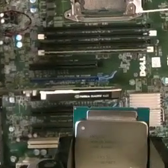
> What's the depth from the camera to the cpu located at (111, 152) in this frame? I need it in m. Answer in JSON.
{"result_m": 0.159}
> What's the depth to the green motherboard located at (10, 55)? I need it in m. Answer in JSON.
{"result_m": 0.357}
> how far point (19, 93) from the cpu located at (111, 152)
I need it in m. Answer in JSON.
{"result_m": 0.169}
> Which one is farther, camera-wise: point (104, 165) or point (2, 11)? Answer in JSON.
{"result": "point (2, 11)"}
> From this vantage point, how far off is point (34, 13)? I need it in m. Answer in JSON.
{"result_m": 0.349}
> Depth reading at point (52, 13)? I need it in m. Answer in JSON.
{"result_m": 0.343}
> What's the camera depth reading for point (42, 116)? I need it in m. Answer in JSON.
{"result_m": 0.365}
